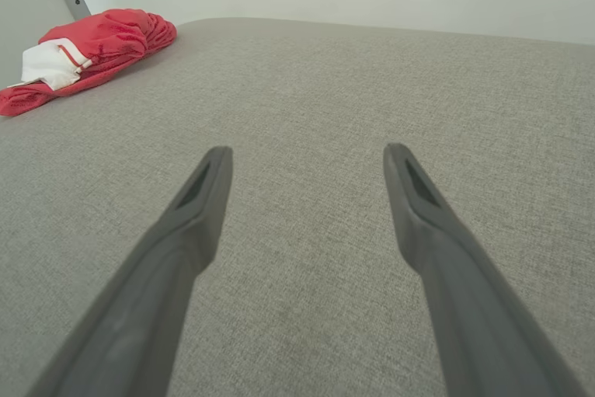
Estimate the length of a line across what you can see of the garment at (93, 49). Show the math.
Real span ≈ 18.5 cm
Endpoints: (21, 76), (171, 22)
Span in the image = √((171 − 21)² + (76 − 22)²) = 159 px
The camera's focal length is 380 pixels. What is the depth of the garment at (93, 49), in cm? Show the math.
Depth = focal length × real span / span in the image = 380 × 18.5 / 159 = 44.2 cm
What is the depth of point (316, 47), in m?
0.397
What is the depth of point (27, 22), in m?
0.937
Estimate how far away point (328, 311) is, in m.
0.169
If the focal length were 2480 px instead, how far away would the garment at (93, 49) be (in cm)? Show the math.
Depth = focal length × real span / span in the image = 2480 × 18.5 / 159 = 288.6 cm
